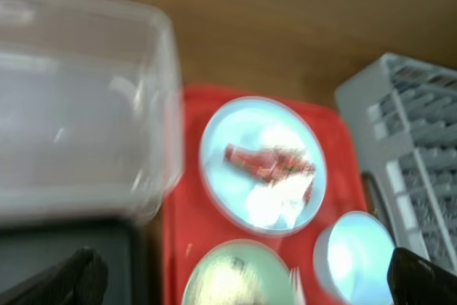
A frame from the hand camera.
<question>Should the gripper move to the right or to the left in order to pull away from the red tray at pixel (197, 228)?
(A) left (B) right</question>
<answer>B</answer>
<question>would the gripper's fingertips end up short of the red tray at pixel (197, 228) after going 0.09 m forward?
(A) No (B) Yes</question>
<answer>B</answer>
